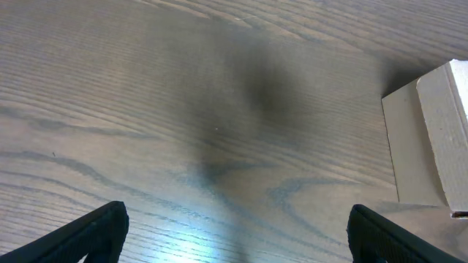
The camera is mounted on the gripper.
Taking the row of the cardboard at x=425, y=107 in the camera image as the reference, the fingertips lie below it.
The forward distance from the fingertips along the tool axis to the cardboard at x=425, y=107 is 16 cm.
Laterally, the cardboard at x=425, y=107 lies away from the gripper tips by 19 cm to the right.
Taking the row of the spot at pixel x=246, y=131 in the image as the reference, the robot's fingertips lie below it.
